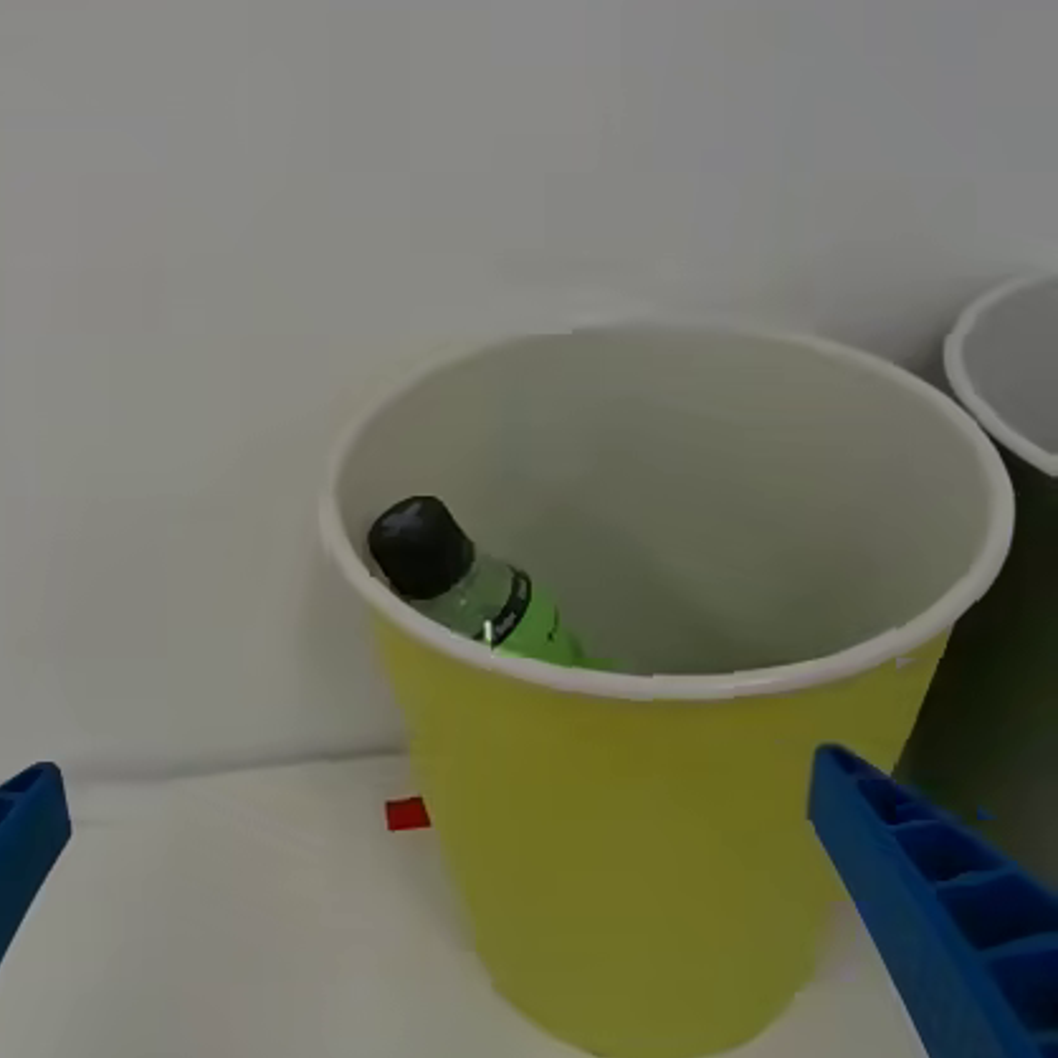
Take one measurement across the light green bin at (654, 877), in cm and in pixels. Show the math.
Real size ≈ 25.7 cm
Edge pixels: (470, 930), (752, 333)
Apparent size = √((752 - 470)² + (930 - 333)²) = 660 px
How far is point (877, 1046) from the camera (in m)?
0.379
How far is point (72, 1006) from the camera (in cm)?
42.3
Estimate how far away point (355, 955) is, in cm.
43.0
